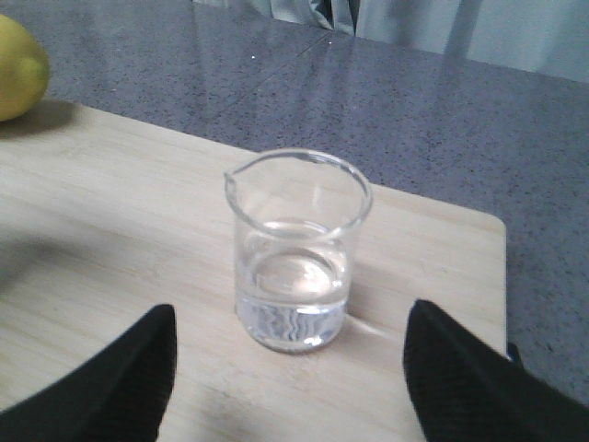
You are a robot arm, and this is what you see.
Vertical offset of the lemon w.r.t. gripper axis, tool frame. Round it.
6 centimeters up
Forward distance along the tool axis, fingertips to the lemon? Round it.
approximately 17 centimeters
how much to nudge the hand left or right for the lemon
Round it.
15 centimeters left
